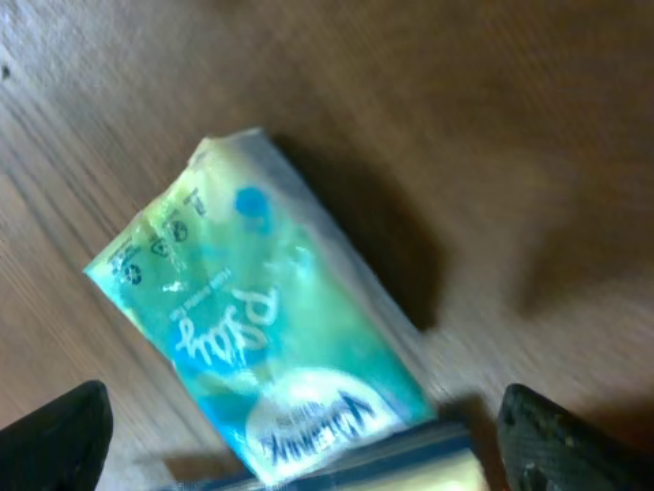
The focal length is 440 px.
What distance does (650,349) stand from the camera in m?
0.110

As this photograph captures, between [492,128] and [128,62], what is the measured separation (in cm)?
9.7

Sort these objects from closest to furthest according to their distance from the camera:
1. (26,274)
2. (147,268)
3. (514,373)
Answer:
(147,268) → (514,373) → (26,274)

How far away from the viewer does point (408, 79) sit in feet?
0.342

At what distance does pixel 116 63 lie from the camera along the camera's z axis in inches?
4.72

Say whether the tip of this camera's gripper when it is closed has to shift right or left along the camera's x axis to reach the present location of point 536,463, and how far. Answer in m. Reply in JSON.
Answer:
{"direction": "right", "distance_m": 0.044}

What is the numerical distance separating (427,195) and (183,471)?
13.4cm

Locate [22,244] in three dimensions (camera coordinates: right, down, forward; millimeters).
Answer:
(-106, 0, 148)

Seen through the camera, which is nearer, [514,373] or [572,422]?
[572,422]

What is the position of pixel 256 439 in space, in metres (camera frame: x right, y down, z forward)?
(-0.017, 0.047, 0.105)

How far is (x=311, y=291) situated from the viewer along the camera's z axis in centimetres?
9.3

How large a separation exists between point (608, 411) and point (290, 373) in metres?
0.083

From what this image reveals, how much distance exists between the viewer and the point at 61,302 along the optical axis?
151mm

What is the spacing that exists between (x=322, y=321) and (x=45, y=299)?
0.380ft

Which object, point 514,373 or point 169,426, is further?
point 169,426

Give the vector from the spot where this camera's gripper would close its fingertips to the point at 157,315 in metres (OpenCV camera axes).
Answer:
(-0.034, -0.018, 0.007)

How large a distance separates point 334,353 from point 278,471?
3.6 cm

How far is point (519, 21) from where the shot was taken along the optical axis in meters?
0.096

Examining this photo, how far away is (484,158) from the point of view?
0.106 meters

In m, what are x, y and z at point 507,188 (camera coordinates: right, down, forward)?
(0.042, -0.013, 0.106)

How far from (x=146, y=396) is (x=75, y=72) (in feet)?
0.357

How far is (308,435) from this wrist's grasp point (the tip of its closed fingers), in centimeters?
1.2

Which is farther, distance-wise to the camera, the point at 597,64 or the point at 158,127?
the point at 158,127

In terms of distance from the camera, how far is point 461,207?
110mm

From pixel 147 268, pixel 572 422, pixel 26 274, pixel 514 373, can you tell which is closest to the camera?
pixel 572 422

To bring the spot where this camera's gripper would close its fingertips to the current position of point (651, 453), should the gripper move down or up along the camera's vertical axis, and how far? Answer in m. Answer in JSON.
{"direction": "down", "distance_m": 0.019}

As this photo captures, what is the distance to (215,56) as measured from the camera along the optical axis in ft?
0.371
